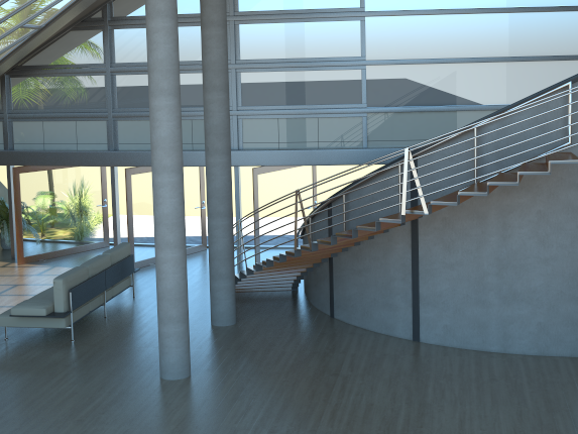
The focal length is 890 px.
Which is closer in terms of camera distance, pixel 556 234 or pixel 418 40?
pixel 556 234

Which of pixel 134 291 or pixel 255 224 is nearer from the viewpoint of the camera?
pixel 134 291

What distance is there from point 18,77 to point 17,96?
39cm

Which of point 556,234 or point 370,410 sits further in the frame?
point 556,234

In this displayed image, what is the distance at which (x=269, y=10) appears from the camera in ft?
54.1

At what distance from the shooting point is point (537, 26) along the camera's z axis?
1618cm

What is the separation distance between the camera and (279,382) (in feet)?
35.9

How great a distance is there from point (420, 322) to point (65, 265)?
845cm

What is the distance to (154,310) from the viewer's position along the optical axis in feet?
47.3

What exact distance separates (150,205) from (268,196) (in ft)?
7.99

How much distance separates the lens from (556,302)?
37.5ft

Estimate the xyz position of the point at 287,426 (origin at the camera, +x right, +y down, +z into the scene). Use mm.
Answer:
(-8, 2193, 9597)

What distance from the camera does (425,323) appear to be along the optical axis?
12231 mm

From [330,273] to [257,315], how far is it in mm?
1331

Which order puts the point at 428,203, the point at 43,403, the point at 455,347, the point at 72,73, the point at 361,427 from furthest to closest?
the point at 72,73 > the point at 455,347 > the point at 428,203 > the point at 43,403 > the point at 361,427

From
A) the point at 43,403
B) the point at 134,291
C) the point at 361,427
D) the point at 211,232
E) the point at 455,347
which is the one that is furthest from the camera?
the point at 134,291

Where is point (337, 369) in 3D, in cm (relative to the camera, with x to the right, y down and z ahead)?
(61, 190, 1132)

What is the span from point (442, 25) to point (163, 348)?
8.43 meters

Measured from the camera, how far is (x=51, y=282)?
16590 millimetres

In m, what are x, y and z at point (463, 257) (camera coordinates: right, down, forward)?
(2.29, 0.53, 11.78)

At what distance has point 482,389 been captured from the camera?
10494 millimetres

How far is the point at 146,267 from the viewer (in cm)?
1755

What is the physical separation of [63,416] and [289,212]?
8.29 m
